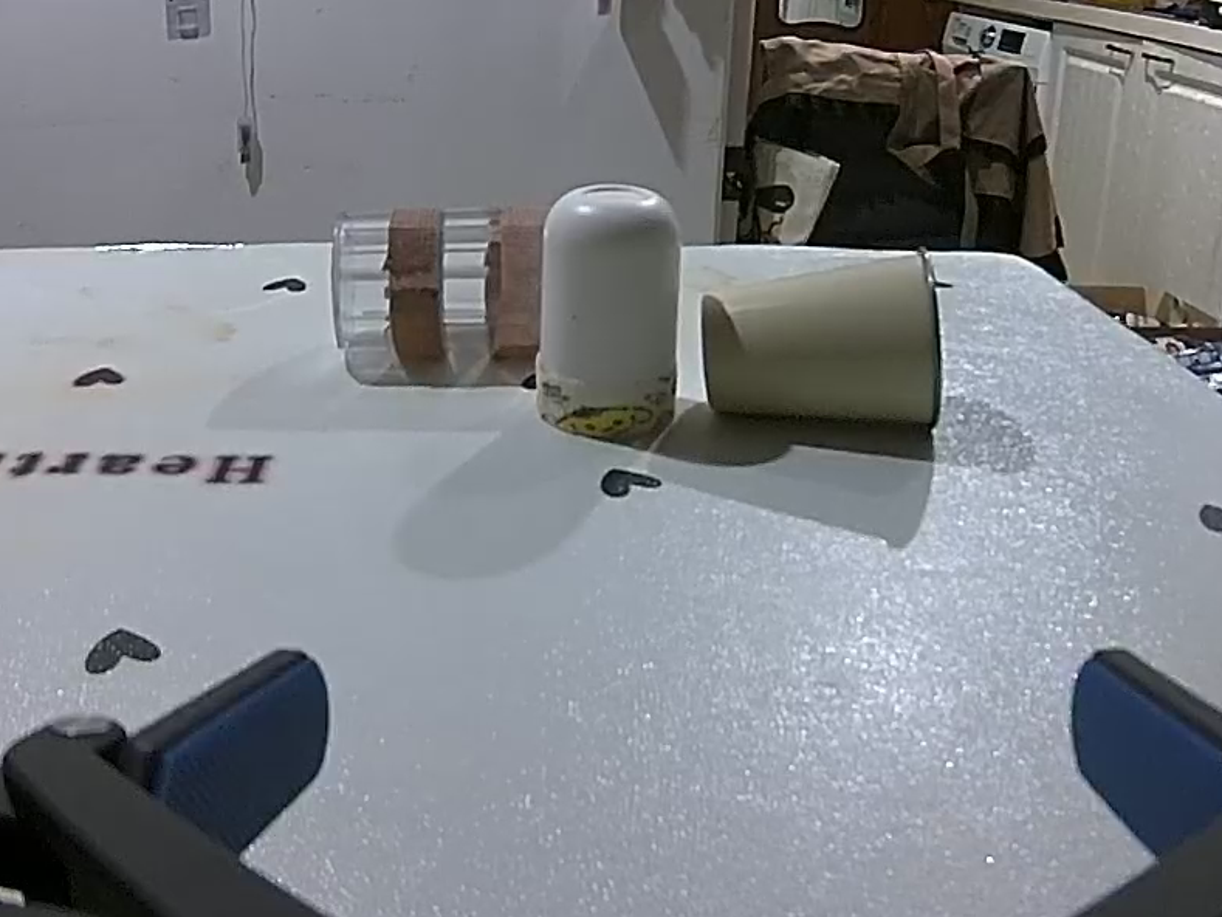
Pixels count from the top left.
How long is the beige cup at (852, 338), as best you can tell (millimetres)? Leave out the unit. 104
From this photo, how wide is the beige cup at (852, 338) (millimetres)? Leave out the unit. 66
